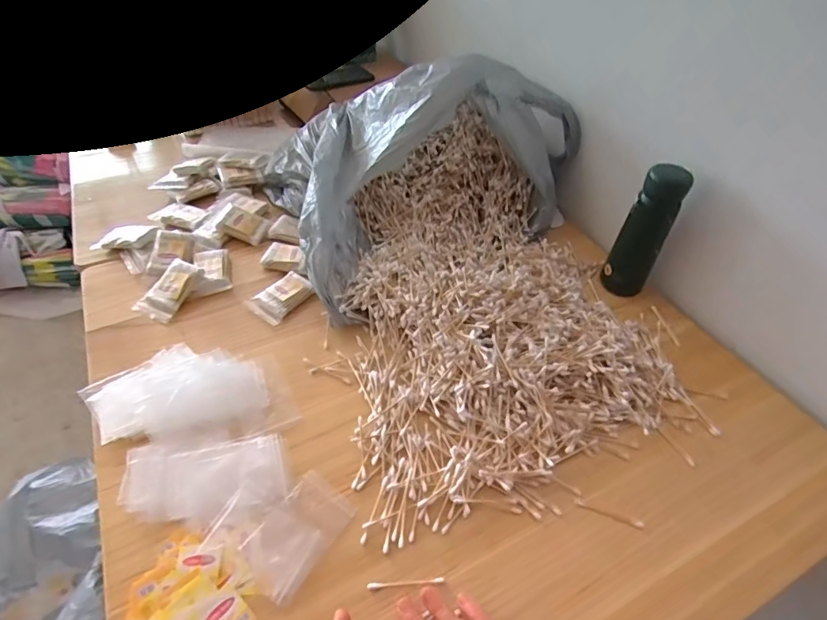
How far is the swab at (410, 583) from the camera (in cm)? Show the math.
Endpoints: (365, 587), (445, 581)
Physical span ≈ 7.2 cm
Span in pixels = √((445 − 365)² + (587 − 581)²) = 80 px
Focal length ≈ 480 px
Depth = focal length × physical span ÷ span in pixels = 480 × 7.2 ÷ 80 = 43.2 cm
